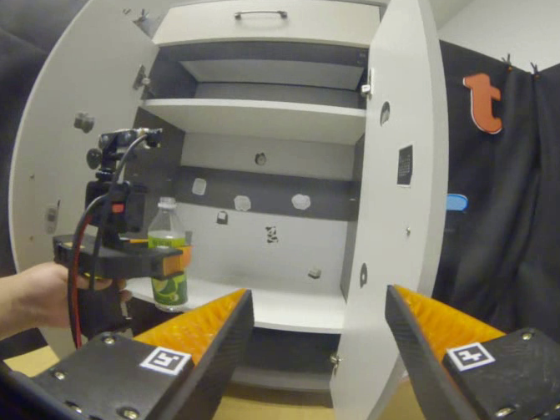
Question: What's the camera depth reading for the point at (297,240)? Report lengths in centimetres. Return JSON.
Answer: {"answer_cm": 71.8}

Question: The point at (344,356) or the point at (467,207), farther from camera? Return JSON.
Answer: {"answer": "point at (467,207)"}

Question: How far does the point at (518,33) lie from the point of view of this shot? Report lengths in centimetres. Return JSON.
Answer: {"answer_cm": 72.7}

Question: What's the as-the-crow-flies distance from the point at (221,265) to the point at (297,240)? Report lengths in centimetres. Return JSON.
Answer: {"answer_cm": 23.4}

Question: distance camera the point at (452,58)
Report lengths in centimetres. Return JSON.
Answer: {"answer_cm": 70.8}

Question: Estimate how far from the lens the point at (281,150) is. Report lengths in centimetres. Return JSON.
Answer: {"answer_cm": 70.1}

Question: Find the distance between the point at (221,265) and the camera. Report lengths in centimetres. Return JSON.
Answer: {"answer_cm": 74.7}

